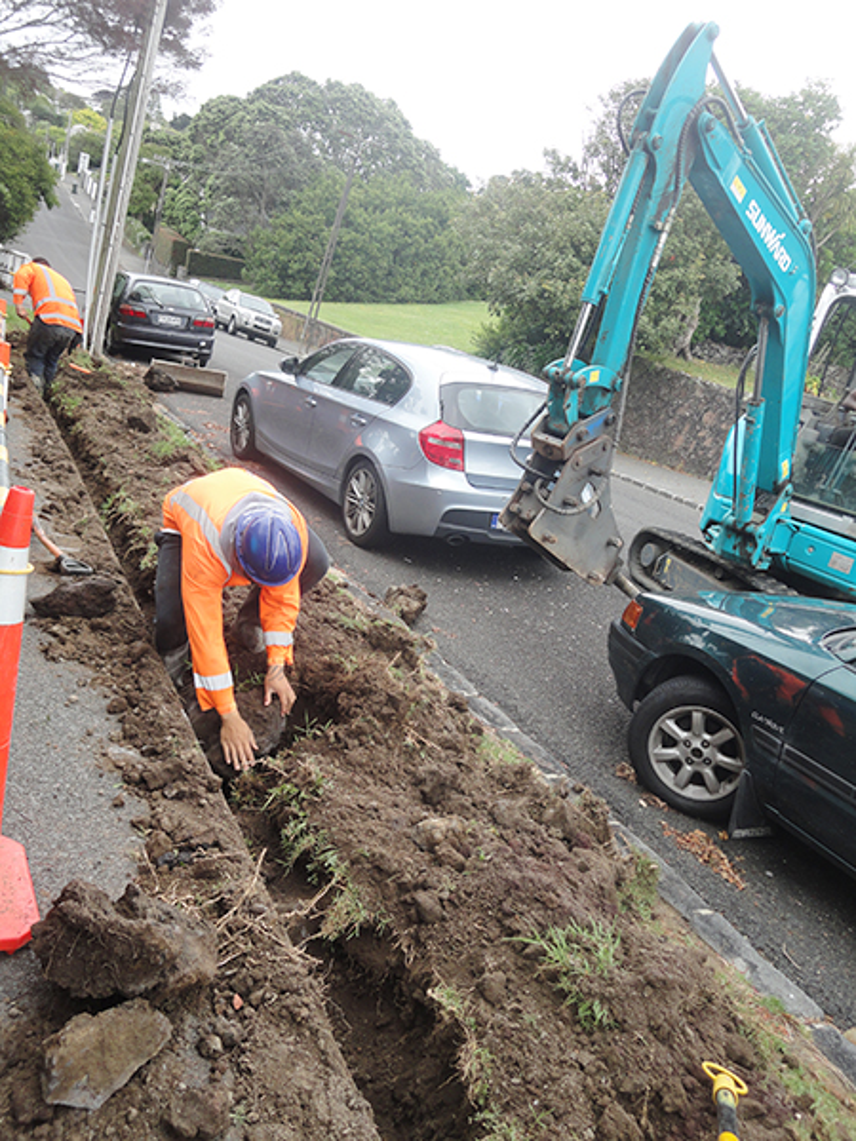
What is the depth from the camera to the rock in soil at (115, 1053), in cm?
202.3
